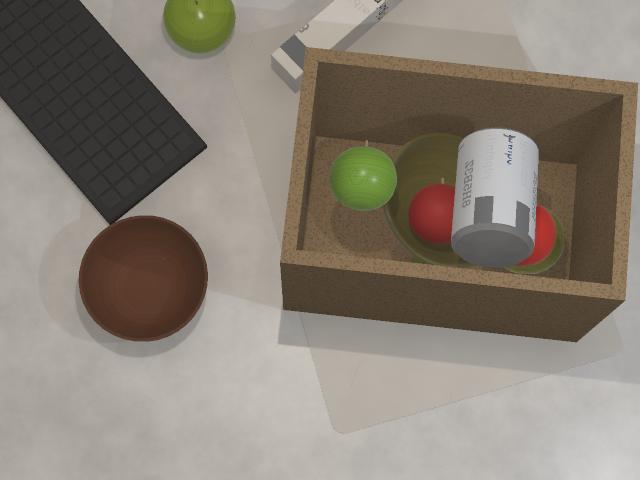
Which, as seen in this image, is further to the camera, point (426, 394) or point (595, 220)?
point (426, 394)

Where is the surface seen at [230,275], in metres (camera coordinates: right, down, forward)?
(-0.092, 0.036, 1.426)

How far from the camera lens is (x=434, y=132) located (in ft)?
4.60

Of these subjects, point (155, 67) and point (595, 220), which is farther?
point (155, 67)

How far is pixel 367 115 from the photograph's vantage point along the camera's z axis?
137.5 centimetres

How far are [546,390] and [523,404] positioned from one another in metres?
0.03

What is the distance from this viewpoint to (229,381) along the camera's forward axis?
1400mm

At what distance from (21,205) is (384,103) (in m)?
0.40

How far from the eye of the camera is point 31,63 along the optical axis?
146.2 cm

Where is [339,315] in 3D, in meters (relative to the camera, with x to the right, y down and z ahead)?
(0.020, 0.077, 1.412)

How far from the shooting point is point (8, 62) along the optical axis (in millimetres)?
1459

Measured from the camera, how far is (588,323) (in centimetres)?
131.2

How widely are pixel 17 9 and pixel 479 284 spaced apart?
1.982ft

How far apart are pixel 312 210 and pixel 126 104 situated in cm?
22.4

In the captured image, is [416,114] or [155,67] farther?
[155,67]

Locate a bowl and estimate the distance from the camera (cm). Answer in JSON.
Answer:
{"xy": [143, 278], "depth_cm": 142.0}

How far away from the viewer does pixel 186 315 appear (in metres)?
1.39

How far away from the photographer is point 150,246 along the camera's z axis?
4.663 ft
